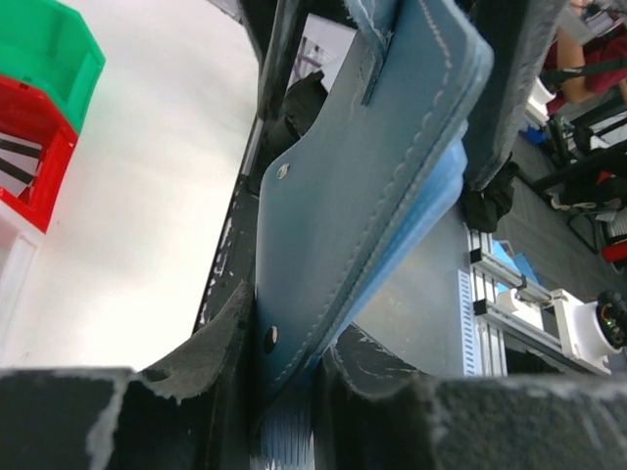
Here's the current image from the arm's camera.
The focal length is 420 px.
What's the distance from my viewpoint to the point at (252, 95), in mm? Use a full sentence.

In this image, the depth of the point at (252, 95) is roughly 675mm.

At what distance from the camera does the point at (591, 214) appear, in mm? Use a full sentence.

In camera coordinates, the point at (591, 214) has a depth of 4006mm.

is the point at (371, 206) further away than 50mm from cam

Yes

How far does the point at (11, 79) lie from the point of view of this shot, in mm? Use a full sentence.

From the viewpoint of this photo, the point at (11, 79) is 369mm away.

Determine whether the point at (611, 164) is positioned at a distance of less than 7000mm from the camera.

Yes

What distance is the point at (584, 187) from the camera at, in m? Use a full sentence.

The z-distance from the camera to the point at (584, 187) is 3.732m.

